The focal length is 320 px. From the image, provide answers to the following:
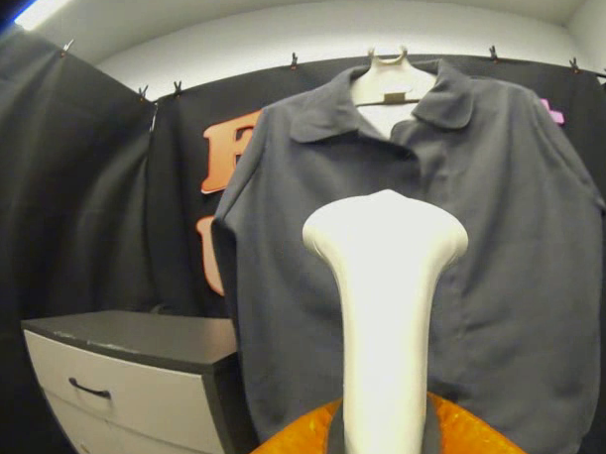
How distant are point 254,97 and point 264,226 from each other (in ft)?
3.52

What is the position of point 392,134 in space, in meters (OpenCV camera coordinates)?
(0.101, -0.130, 0.366)

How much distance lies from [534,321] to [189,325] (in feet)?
1.79

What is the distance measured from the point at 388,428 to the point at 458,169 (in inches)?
12.90

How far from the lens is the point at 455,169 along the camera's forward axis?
33.6 cm

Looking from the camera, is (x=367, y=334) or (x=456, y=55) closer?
(x=367, y=334)

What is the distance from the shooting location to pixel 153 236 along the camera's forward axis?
1269 millimetres

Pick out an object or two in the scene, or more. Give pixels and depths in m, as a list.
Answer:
- grey-topped cabinet (141,388): 0.381 m

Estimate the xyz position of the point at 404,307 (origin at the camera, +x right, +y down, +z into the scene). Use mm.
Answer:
(40, 38, 123)

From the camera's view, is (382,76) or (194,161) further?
(194,161)

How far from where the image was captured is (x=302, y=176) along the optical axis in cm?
39.3

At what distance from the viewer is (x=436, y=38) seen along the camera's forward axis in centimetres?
142.9

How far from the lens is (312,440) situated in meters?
0.09

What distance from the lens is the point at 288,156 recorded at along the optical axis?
0.41 metres

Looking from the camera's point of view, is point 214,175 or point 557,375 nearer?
point 557,375

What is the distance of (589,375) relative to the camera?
20.8cm

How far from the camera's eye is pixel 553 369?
23.1 centimetres

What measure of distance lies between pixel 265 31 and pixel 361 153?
1.75 meters
